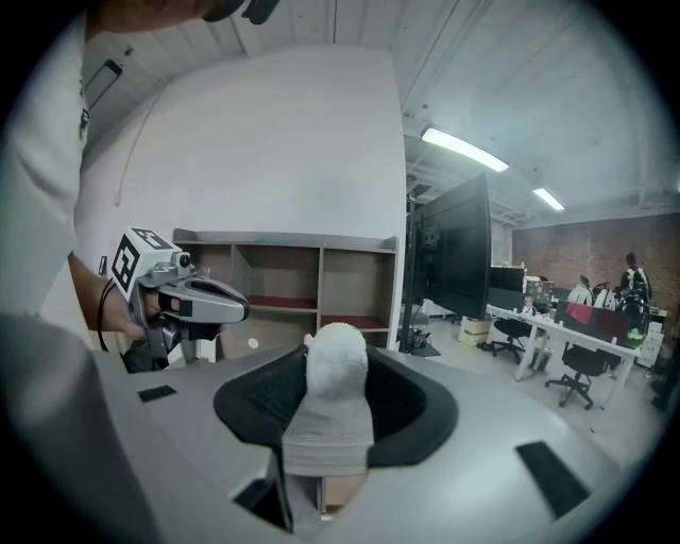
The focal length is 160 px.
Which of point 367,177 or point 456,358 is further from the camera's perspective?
point 456,358

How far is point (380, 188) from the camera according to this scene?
0.646m

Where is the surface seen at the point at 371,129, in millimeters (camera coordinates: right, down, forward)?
(142, -687, 626)

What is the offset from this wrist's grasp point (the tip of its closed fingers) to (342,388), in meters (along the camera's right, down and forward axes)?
(0.007, 0.018, -0.024)

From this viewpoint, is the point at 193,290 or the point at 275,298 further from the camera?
the point at 275,298

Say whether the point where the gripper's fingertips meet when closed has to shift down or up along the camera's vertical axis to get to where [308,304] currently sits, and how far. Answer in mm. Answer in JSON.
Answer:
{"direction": "down", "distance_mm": 77}

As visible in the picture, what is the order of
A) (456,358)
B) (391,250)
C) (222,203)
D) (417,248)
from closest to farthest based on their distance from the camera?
(391,250) → (222,203) → (417,248) → (456,358)

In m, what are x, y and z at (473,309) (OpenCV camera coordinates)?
(0.646, 0.200, 0.646)

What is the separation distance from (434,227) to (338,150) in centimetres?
68.9

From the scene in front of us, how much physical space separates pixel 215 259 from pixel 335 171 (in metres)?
0.659

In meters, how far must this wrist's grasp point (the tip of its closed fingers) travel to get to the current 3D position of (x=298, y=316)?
0.590

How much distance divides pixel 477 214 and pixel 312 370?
3.051 feet

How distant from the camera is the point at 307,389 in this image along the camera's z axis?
84mm

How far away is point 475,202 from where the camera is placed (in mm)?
627

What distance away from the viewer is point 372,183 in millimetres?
642

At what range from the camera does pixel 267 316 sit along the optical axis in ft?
2.095

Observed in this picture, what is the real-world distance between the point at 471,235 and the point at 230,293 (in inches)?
37.85

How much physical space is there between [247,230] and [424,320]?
11.878ft

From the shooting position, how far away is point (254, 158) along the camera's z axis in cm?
59.5

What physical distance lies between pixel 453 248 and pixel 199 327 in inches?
42.00

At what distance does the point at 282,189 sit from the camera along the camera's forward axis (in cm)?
61.5

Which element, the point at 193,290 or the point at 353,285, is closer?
the point at 193,290

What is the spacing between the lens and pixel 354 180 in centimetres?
63.5

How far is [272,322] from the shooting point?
25.33 inches

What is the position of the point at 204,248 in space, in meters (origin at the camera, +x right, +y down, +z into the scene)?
(-0.629, -0.097, 0.594)

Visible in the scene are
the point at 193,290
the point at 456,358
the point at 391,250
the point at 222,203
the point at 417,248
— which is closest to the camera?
the point at 193,290

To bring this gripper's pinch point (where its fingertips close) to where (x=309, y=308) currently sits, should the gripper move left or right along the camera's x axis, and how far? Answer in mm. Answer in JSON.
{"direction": "left", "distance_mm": 105}
